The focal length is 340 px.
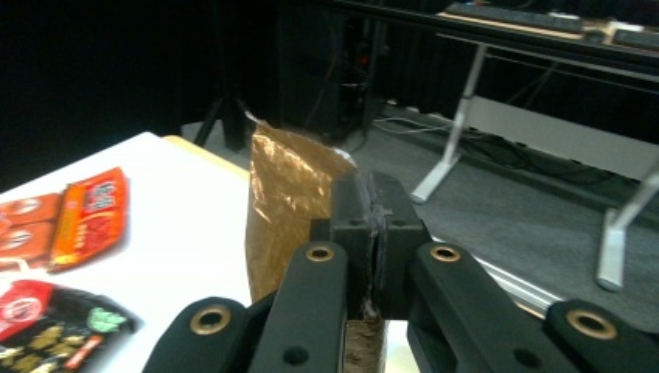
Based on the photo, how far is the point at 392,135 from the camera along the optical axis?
201.2 centimetres

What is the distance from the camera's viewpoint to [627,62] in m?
0.778

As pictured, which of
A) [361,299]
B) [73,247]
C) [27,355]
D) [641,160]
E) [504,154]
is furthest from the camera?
[504,154]

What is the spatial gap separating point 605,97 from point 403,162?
0.942m

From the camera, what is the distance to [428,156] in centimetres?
186.1

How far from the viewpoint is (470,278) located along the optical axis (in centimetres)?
6.4

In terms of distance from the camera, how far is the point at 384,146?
1.917 meters

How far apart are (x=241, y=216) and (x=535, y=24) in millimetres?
1051

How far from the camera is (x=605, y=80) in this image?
144.1cm

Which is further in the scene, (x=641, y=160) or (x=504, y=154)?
(x=504, y=154)

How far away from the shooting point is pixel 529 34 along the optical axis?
33.28 inches

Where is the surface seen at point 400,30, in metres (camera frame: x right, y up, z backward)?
(0.426, 0.928, -2.006)

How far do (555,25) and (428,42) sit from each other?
1055 mm

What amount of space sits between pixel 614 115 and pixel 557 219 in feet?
1.813

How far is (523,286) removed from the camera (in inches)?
46.78

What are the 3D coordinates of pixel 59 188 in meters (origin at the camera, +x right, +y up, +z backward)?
(-0.418, -0.004, -0.522)

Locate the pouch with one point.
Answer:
(285, 195)

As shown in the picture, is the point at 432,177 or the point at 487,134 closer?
the point at 432,177
